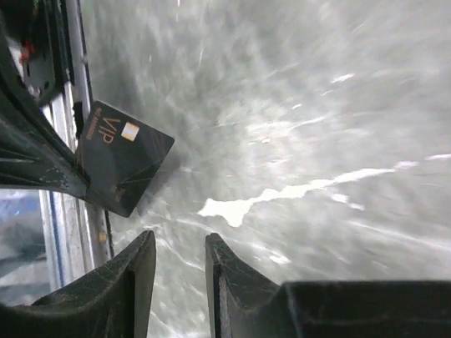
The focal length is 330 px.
> What's the black VIP credit card near (122, 152)'s width?
The black VIP credit card near (122, 152) measures 54 mm across.
